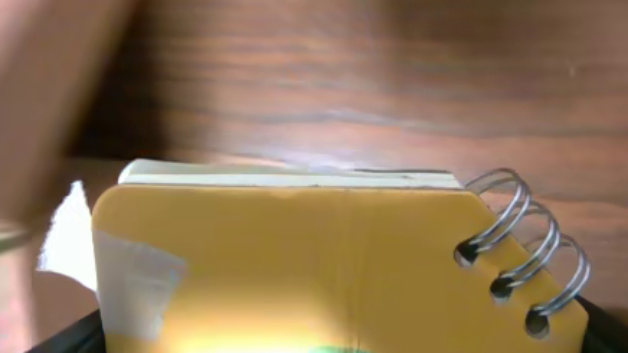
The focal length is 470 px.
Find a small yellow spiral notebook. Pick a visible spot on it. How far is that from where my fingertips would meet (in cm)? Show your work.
Where the fingertips would meet: at (349, 325), depth ≈ 9.5 cm
Small yellow spiral notebook: at (311, 307), depth ≈ 7.1 cm
Ahead = object depth - fingertip depth = 7.1 - 9.5 = -2.4 cm
Right of the fingertips ≈ -0.6 cm
Down from the fingertips ≈ -1.2 cm
Total distance = √(ahead² + right² + down²) = √((-2.4)² + (-0.6)² + (-1.2)²) = 2.7 cm
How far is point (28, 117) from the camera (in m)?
0.15
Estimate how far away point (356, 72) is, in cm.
21.2
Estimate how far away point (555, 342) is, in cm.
7.2
